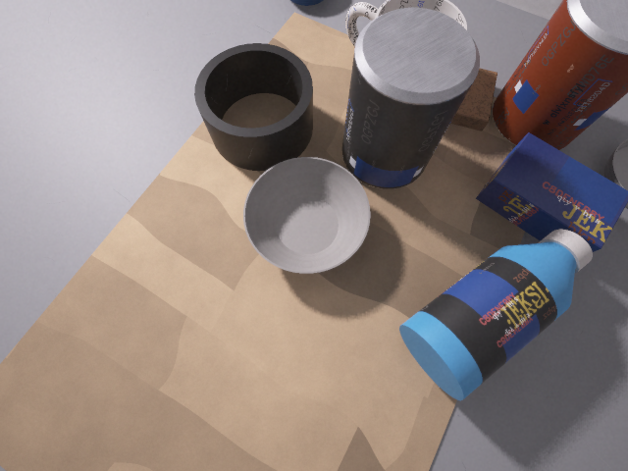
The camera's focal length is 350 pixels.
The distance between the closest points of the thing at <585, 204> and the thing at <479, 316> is 0.6 cm.
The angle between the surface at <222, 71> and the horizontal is 90°.
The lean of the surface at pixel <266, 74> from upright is 0°.
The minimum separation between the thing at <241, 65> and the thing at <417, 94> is 2.9 cm.
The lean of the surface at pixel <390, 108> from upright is 0°.
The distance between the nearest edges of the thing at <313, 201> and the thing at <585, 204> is 9.5 cm.
